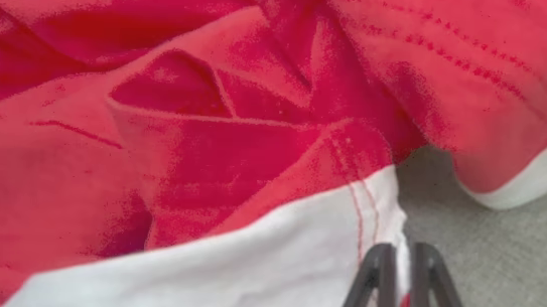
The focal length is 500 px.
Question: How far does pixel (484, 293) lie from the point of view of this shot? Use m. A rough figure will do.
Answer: Pixel (484, 293) sits about 0.12 m away.

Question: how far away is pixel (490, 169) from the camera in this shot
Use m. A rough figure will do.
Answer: 0.11 m.

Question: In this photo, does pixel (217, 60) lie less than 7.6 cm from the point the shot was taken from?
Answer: Nope

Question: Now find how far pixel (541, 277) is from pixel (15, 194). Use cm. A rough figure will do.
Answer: I'd say 14 cm.

